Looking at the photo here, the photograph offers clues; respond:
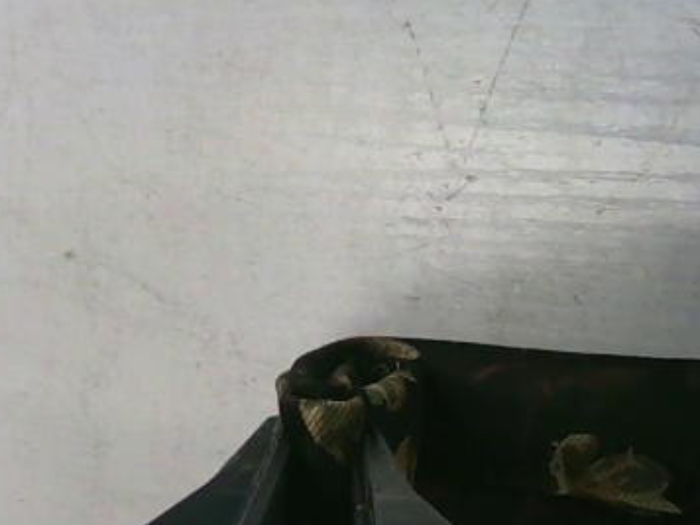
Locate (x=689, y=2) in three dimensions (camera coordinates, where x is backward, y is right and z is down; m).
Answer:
(-0.158, 0.067, -0.051)

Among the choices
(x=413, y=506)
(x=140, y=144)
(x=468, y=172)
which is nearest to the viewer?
(x=413, y=506)

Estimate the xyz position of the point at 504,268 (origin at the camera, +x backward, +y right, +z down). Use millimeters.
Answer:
(-172, 34, 2)

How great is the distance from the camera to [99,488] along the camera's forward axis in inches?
8.64

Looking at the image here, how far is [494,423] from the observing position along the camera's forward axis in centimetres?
16.2

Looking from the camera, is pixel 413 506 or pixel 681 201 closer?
pixel 413 506

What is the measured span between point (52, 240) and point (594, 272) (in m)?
0.150

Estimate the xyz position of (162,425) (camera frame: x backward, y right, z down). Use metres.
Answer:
(-0.210, -0.052, 0.045)

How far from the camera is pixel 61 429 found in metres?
0.225

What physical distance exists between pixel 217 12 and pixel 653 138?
0.359 ft

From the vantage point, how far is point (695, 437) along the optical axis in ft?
0.479

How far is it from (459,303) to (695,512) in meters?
0.066

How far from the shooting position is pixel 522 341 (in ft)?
0.560

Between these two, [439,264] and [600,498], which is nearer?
[600,498]

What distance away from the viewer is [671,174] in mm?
159

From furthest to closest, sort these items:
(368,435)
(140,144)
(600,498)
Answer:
(140,144)
(600,498)
(368,435)

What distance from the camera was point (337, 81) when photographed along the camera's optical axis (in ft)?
0.616

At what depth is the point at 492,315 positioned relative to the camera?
17.3cm

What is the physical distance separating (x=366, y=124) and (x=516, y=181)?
0.038 meters

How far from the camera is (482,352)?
0.556ft

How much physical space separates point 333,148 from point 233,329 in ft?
0.173

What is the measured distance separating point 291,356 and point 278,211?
0.119 feet

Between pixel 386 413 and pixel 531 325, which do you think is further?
pixel 531 325
